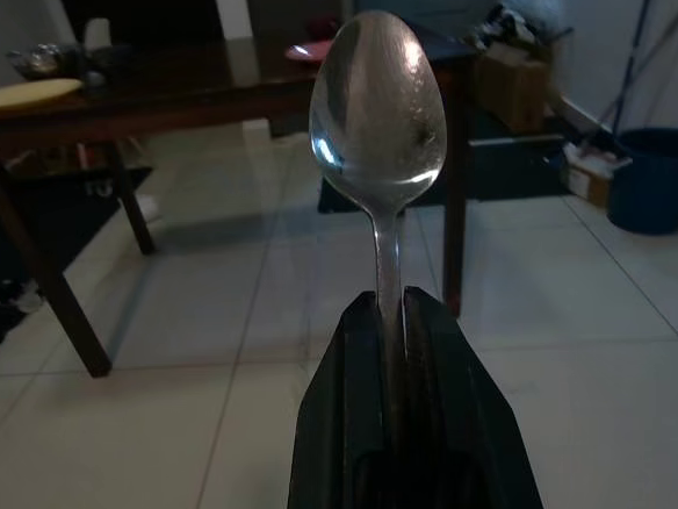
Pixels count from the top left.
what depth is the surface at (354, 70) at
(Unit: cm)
12.0 cm, roughly.
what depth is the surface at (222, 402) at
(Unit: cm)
109.1 cm, roughly.
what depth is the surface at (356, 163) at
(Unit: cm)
11.7 cm, roughly.
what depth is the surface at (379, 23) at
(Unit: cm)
12.0 cm, roughly.
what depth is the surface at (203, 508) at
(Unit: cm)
89.4 cm, roughly.
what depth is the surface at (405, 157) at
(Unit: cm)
11.6 cm, roughly.
